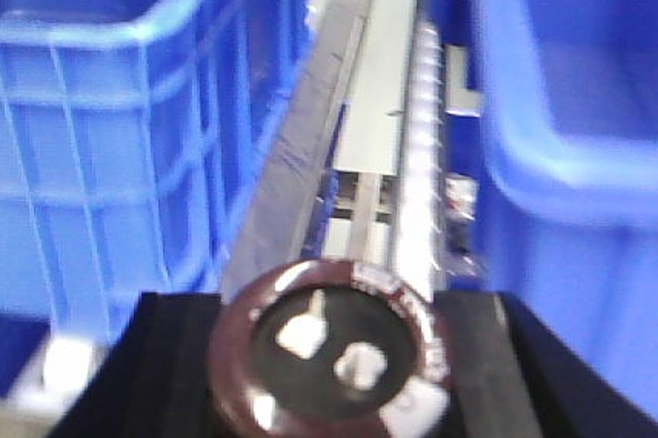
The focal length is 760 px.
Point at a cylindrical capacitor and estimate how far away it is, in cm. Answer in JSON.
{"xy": [331, 366], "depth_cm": 8.6}
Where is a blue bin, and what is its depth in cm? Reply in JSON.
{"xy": [71, 36], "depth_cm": 29.5}
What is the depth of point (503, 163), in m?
0.229
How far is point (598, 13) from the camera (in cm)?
66.5
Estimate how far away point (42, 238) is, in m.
0.346
